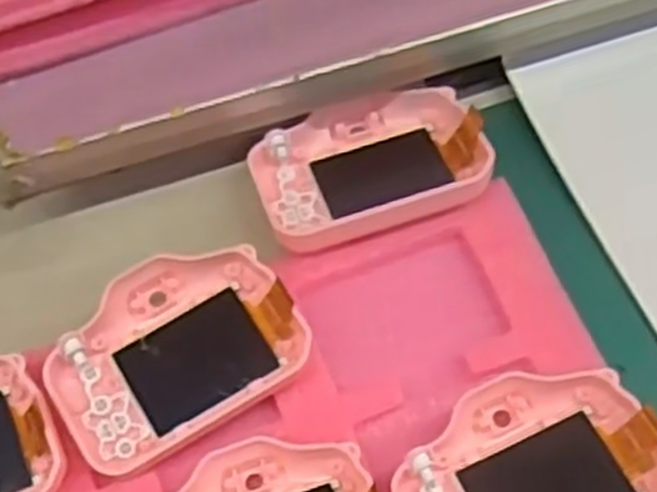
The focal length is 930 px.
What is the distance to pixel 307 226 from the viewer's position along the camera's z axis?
338mm

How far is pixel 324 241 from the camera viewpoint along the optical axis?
1.107 ft

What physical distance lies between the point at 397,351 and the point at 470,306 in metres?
0.032

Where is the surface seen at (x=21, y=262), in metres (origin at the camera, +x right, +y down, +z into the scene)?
(-0.114, 0.007, 0.345)

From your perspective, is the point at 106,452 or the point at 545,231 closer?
the point at 106,452

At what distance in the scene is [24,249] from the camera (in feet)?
1.134

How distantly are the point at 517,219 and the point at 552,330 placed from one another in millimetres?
44

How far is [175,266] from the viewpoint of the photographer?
12.81 inches

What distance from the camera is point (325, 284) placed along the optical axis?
0.334 meters

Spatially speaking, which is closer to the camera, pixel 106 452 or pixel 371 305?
pixel 106 452

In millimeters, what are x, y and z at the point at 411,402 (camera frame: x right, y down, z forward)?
(29, 54, 318)

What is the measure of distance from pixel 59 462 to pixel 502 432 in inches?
5.78

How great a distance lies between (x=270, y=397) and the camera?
1.028 ft

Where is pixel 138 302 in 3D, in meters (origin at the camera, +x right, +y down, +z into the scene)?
(-0.066, 0.020, 0.322)

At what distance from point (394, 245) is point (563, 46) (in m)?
0.109

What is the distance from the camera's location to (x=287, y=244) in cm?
33.5

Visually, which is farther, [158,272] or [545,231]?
[545,231]

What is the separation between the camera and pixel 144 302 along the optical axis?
32.4 centimetres

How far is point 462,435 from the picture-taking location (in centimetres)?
30.3

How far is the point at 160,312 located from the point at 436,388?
10.0 cm
